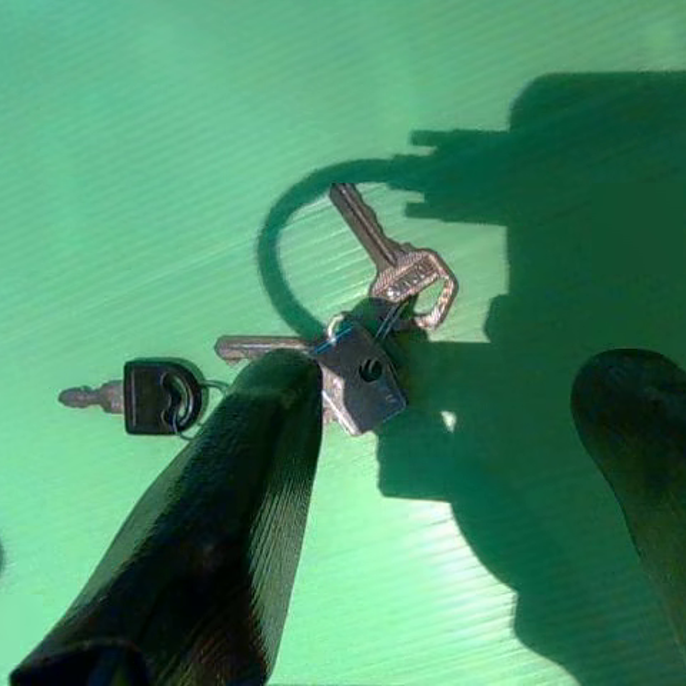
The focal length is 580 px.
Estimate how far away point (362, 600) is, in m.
0.138
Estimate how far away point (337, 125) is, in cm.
13.9
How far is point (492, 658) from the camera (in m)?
0.133
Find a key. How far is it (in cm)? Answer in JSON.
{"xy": [159, 393], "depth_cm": 14.7}
